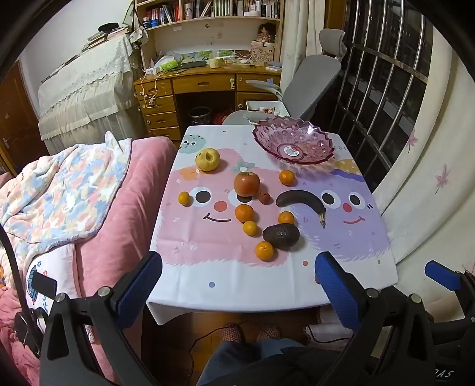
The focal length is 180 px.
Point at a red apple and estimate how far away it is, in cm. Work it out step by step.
Position in the image: (246, 184)
Opposite edges: (233, 184), (259, 184)
Span in pixels = 259 - 233 = 26 px
Physical span ≈ 6.4 cm
Distance from the camera = focal length × physical span / span in pixels = 180 × 6.4 / 26 = 44.3 cm
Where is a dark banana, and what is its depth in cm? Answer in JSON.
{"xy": [301, 199], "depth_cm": 46.4}
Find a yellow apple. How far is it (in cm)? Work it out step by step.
Position in the image: (207, 159)
Opposite edges: (195, 162), (219, 157)
Span in pixels = √((219 - 195)² + (162 - 157)²) = 25 px
Physical span ≈ 7.2 cm
Distance from the camera = focal length × physical span / span in pixels = 180 × 7.2 / 25 = 51.8 cm
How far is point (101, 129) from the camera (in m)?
1.256
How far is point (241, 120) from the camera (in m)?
1.089
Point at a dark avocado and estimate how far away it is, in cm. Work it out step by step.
Position in the image: (280, 235)
Opposite edges: (262, 236), (299, 236)
Span in pixels = 299 - 262 = 37 px
Physical span ≈ 8.2 cm
Distance from the camera = focal length × physical span / span in pixels = 180 × 8.2 / 37 = 39.9 cm
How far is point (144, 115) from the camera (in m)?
1.328
